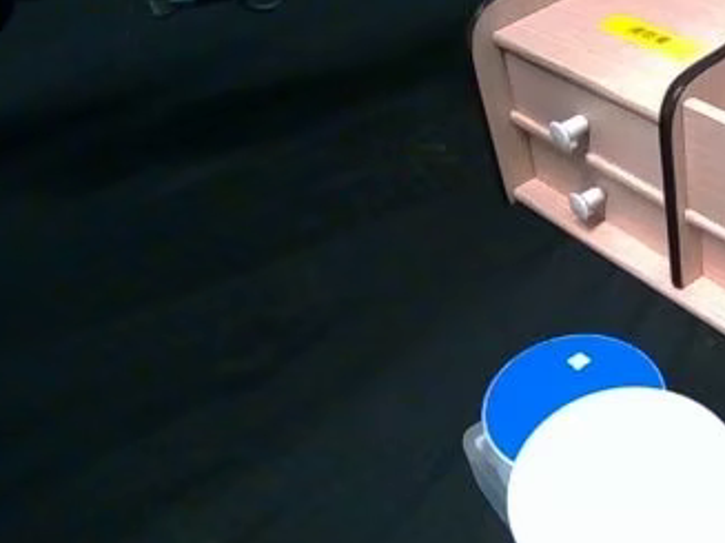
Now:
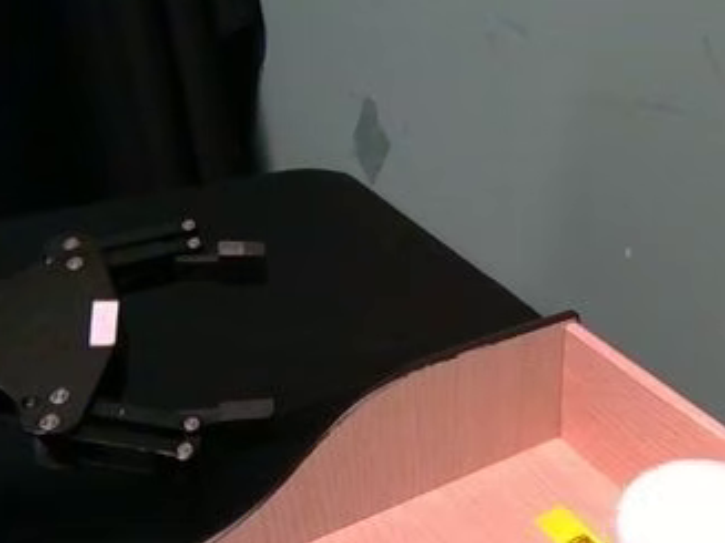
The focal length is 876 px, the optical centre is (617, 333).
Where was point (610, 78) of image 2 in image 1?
out of view
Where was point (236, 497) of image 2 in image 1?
hidden
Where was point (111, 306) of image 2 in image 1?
out of view
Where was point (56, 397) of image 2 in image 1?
out of view
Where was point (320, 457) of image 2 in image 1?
out of view
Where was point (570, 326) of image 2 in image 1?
out of view
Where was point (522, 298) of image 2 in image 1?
out of view
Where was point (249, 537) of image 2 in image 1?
out of view
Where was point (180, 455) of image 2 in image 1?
out of view
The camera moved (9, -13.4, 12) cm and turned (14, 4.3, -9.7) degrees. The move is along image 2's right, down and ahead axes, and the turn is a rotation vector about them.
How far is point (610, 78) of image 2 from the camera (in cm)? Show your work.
Same point in image 1: out of view, so can't triangulate
Depth by eye ≈ 49.0 cm
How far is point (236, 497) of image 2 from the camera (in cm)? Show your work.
Same point in image 1: hidden, so can't triangulate
Depth by eye ≈ 43.1 cm
